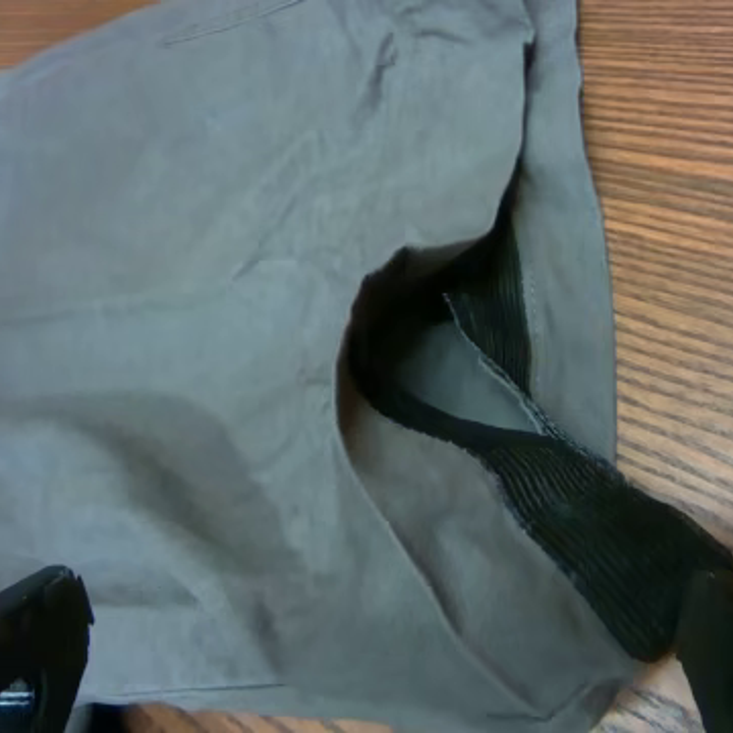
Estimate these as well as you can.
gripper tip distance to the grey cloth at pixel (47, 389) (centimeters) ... 21.6
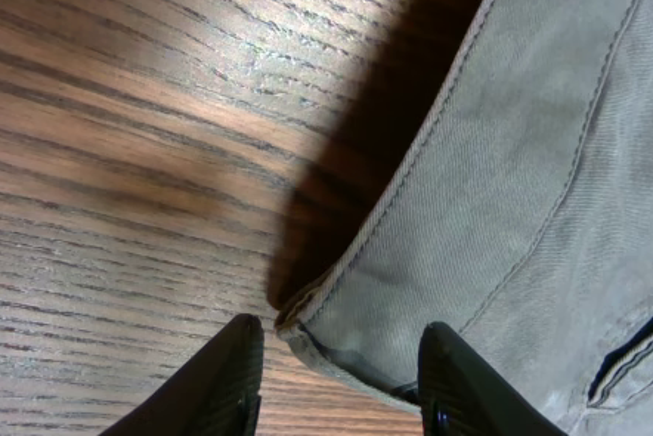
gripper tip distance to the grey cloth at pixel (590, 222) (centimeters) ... 10.9
